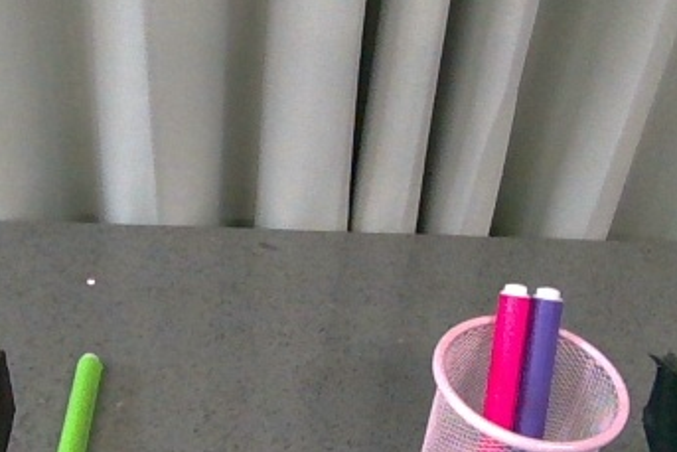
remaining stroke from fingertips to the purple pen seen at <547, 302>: 8.6 in
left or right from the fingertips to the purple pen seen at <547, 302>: right
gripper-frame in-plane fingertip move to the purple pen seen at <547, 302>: right by 5.1 in / down by 5.7 in
